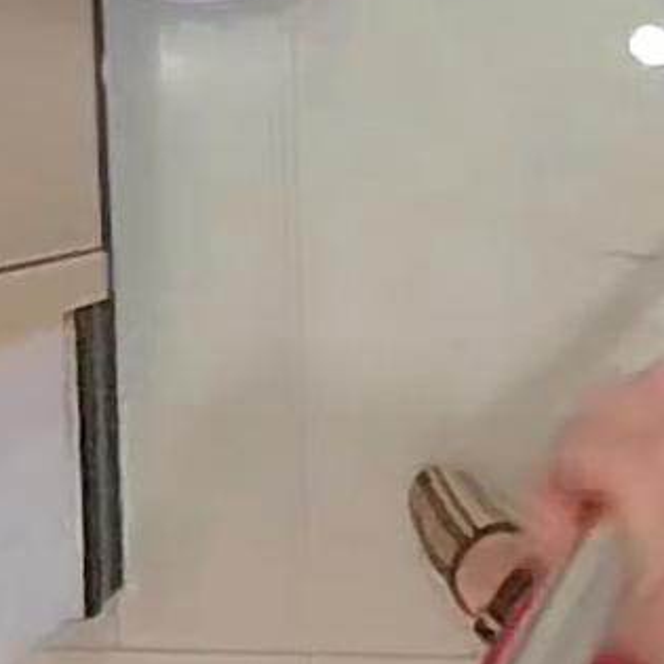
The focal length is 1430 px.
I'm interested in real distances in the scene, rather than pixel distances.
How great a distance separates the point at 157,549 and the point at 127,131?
0.364m

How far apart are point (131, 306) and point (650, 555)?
853 millimetres

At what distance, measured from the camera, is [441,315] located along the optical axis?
1.233m

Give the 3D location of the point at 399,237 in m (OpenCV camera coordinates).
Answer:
(0.058, -0.082, 1.226)

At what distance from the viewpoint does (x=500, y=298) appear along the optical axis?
1.221 meters

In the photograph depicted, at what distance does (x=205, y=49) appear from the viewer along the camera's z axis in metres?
1.192

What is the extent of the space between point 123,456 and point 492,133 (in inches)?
16.68

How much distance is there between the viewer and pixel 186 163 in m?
1.215

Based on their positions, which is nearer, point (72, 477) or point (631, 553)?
point (631, 553)

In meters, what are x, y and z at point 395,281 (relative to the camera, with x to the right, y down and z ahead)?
(0.054, -0.044, 1.231)

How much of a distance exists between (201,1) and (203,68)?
56 millimetres

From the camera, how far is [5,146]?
926mm

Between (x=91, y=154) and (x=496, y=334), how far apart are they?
14.69 inches

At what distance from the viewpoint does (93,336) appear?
1.177 m

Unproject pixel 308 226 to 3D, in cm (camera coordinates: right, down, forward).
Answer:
(-2.0, -9.1, 122.8)

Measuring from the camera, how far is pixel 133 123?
1209mm

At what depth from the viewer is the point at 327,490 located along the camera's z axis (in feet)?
4.115

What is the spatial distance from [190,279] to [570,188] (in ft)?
1.090

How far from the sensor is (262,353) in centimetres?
124.4
